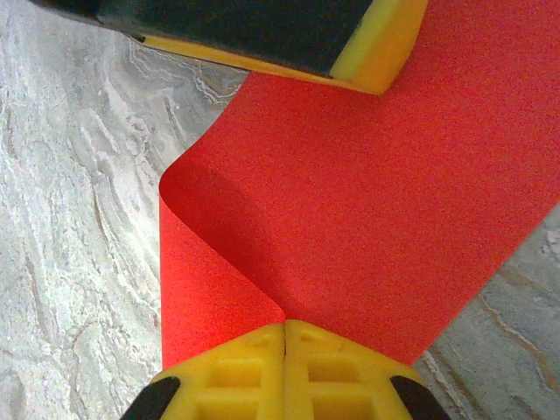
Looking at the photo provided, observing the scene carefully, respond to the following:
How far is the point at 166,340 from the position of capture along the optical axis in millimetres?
124

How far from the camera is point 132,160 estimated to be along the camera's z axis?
0.478ft

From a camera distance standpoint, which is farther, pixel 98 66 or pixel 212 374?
pixel 98 66

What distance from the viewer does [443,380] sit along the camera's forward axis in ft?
0.277

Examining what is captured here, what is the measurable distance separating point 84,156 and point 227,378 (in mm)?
136

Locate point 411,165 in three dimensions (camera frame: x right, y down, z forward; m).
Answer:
(0.035, -0.012, 0.090)

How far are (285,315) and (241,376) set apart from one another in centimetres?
3.3

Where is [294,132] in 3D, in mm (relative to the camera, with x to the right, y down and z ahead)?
(4, -25, 108)

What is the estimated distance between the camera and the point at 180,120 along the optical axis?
0.444 feet

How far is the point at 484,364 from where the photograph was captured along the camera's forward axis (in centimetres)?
8.1

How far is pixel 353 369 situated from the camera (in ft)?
0.230

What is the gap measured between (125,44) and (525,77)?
15.8 cm

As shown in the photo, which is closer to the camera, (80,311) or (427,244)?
(427,244)

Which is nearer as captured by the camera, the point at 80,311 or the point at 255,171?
the point at 255,171

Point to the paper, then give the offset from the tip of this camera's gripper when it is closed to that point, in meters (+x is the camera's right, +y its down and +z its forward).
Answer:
(376,219), offset (0.025, -0.033, 0.000)

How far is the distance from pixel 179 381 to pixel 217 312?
0.165 feet

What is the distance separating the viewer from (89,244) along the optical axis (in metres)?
0.153

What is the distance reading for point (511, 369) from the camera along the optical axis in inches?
3.09
